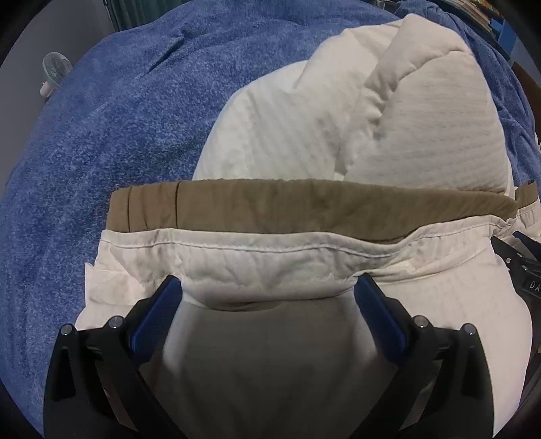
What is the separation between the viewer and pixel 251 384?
7.8cm

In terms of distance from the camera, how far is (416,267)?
9.9 centimetres

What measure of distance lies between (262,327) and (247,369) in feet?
0.08

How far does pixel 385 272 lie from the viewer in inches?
3.95

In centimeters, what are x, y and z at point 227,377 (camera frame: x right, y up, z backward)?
(-2.1, -7.8, -8.0)

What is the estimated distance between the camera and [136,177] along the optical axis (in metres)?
0.11

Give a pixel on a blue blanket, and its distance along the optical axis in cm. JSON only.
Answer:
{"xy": [118, 118], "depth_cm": 12.3}

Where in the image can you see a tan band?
(304, 206)

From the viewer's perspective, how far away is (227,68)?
15.3 centimetres

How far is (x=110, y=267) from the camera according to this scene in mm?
104

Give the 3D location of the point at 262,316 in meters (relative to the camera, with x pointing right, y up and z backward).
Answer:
(-0.003, -0.051, -0.103)

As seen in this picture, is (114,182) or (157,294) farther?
(114,182)

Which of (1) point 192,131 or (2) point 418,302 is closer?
(2) point 418,302

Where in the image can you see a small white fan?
(54,72)

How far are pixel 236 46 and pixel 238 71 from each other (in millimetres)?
57

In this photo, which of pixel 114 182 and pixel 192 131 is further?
pixel 192 131

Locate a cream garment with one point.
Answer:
(422,128)

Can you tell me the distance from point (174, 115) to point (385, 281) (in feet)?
0.59

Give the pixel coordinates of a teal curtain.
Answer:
(132, 10)

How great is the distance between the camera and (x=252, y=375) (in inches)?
3.21

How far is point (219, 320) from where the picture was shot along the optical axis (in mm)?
101

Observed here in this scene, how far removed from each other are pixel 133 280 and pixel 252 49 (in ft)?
0.80
